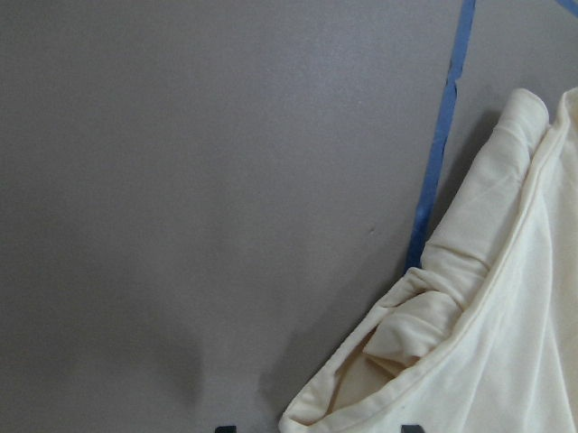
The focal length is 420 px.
camera to the surface at (299, 359) distance pls
(A) 113 cm
(B) 34 cm
(C) 19 cm
(D) 62 cm
C

Of the two, the surface at (563, 373) and the surface at (191, 122), which one is farther back?
(A) the surface at (191, 122)
(B) the surface at (563, 373)
B

Guess how far the surface at (330, 361) is from the lens.
(A) 19 cm
(B) 32 cm
A

Estimate depth: the surface at (148, 170).
(A) 31 cm
(B) 17 cm
B

Tell me the distance from the camera to the surface at (254, 64).
(A) 19 cm
(B) 30 cm
A

